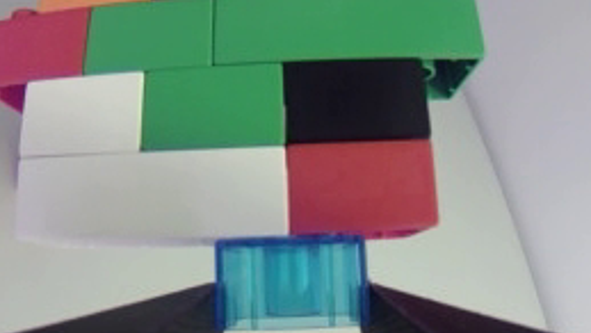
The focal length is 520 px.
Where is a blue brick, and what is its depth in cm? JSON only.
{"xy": [295, 277], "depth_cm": 10.4}
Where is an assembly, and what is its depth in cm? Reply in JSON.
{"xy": [229, 94], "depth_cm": 11.1}
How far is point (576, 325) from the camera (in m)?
0.606
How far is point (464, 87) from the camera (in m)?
0.821
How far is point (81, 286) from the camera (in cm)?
25.2
